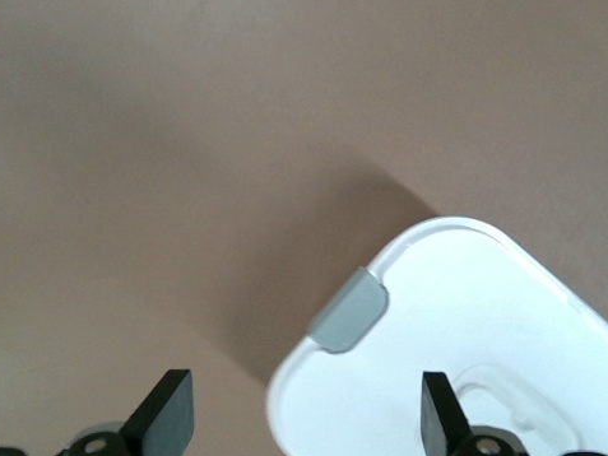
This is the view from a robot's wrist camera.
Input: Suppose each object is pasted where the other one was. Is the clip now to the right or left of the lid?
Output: right
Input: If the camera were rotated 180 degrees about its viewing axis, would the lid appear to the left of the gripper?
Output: yes
